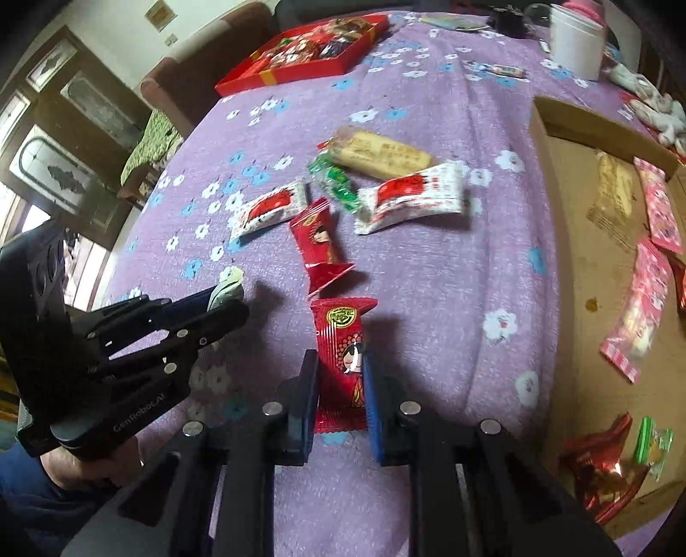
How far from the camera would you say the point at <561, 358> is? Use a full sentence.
The z-distance from the camera to the point at <561, 358> is 98 millimeters.
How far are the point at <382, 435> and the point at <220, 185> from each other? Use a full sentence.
The direct distance between the point at <382, 435> and the point at <220, 185> works out to 284 millimeters.
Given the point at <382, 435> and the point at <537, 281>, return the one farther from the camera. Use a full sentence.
Comparing the point at <537, 281> and the point at <382, 435>, the more distant object is the point at <537, 281>.
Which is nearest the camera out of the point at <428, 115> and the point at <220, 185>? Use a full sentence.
Comparing the point at <428, 115> with the point at <220, 185>, the nearer to the camera is the point at <428, 115>.
